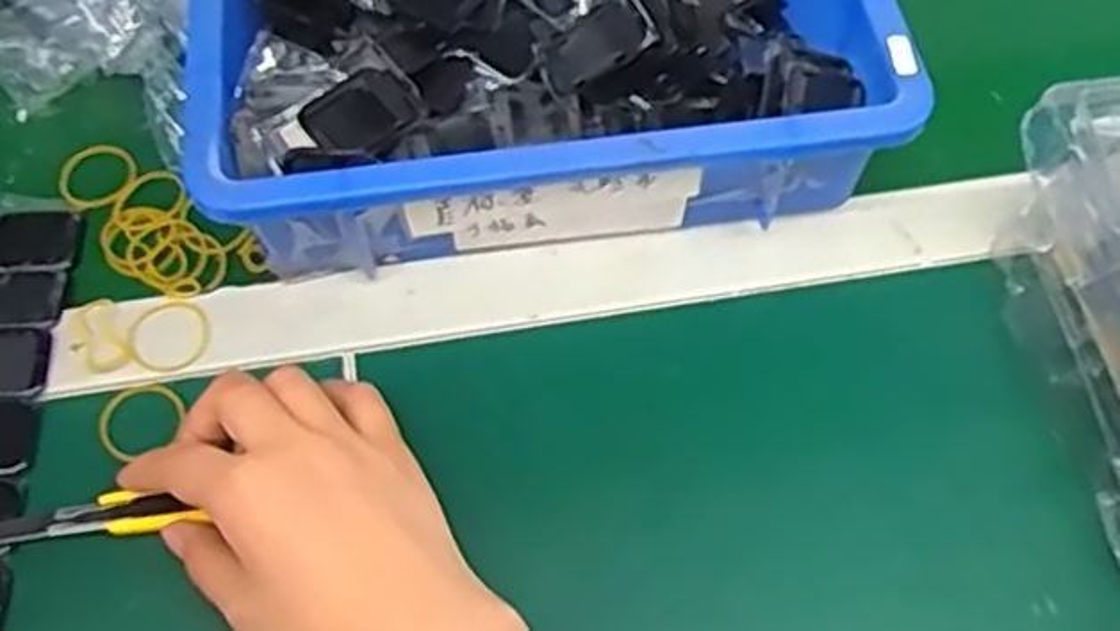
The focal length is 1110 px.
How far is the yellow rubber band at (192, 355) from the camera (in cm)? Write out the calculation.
Edges: (125, 336), (211, 336)
Real span ≈ 3.6 cm
Span in pixels = 211 − 125 = 86 px
Depth = focal length × real span / span in pixels = 1110 × 3.6 / 86 = 46.5 cm
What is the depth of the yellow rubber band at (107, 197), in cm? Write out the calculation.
Edges: (58, 175), (138, 175)
Real span ≈ 3.7 cm
Span in pixels = 138 − 58 = 80 px
Depth = focal length × real span / span in pixels = 1110 × 3.7 / 80 = 51.3 cm
